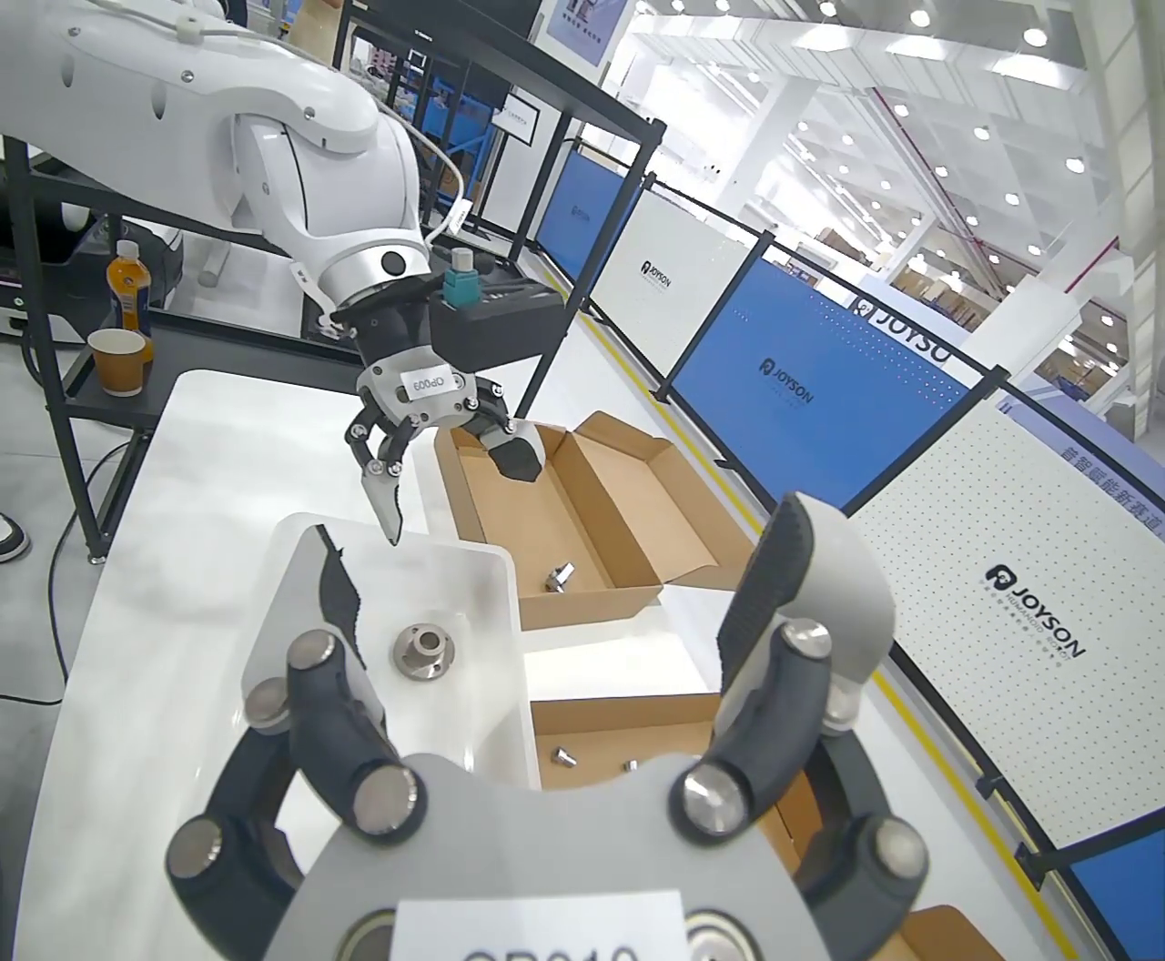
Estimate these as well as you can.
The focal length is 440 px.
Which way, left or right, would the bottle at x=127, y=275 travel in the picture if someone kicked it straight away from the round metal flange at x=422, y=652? left
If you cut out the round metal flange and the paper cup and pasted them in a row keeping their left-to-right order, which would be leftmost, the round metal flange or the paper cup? the paper cup
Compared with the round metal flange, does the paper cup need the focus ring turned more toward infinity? yes
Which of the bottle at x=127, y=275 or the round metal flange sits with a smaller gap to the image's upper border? the bottle
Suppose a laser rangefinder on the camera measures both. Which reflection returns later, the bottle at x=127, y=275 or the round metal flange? the bottle
